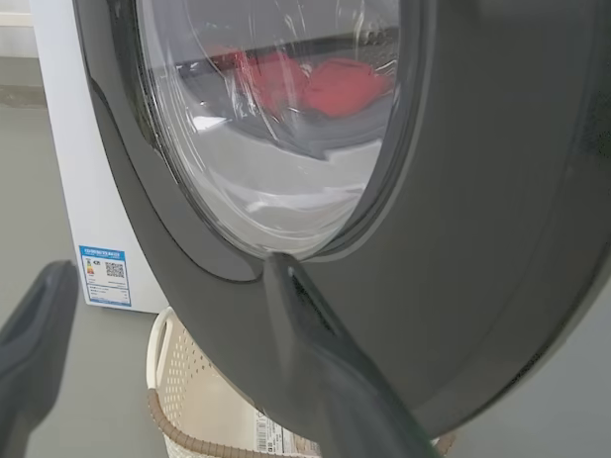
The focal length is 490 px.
Query: Could you tell me how far apart the spot at pixel (1, 38) and the spot at pixel (595, 366) really are? Use a full sentence.
Result: From the spot at pixel (1, 38) to the spot at pixel (595, 366) it is 137.9 cm.
Query: Depth reading at the spot at pixel (269, 437)? Use a full sentence.
Result: Seen from the camera, the spot at pixel (269, 437) lies at a depth of 54.3 cm.
Query: Quick one: depth of the spot at pixel (156, 379)? Use a full sentence.
Result: Along the camera's viewing axis, the spot at pixel (156, 379) is 45.1 cm out.
Query: How far away from the viewer does the spot at pixel (575, 378) sit? Use a full sentence.
Result: The range from the camera to the spot at pixel (575, 378) is 70.7 cm.
Query: Note to self: check how much farther the spot at pixel (1, 38) is from the camera than the spot at pixel (151, 385). Use a full sentence.
Result: The offset in depth of the spot at pixel (1, 38) relative to the spot at pixel (151, 385) is 66.4 cm.
